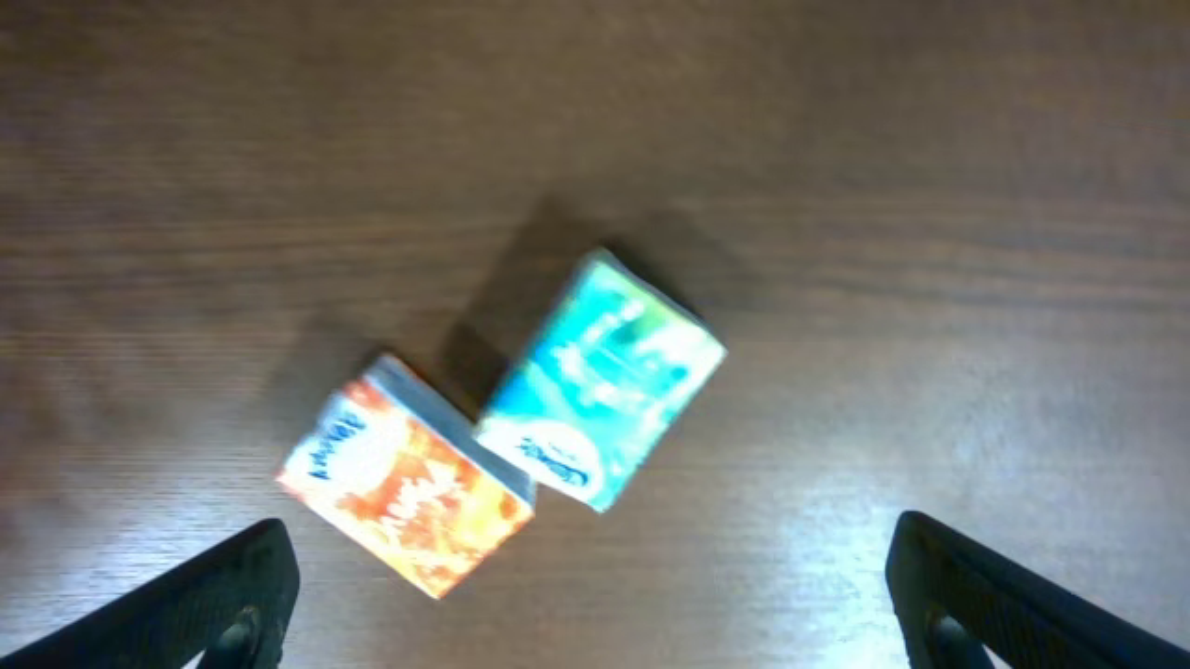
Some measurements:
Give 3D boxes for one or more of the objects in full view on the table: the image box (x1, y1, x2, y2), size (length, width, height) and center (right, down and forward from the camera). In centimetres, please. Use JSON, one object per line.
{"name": "orange small box", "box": [277, 355, 534, 598], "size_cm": [7.3, 5.5, 2.7], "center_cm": [-6.3, 4.8, 21.5]}

